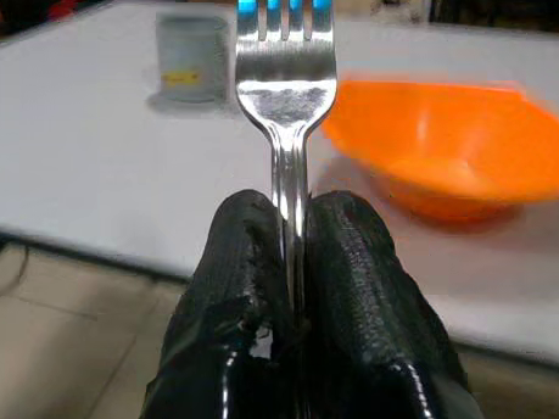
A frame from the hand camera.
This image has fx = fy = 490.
**Relative to the camera, is the point at column 98, row 15 nearer than the metal fork near column 285, row 44? Write 1 for yes and 0 for no.**
0

**Relative to the camera, is the point at column 269, row 45 nearer than the point at column 481, row 145? Write 1 for yes and 0 for no.**
1

**Relative to the camera, is the point at column 163, row 202 nearer than the point at column 411, row 303? Write 1 for yes and 0 for no.**
0

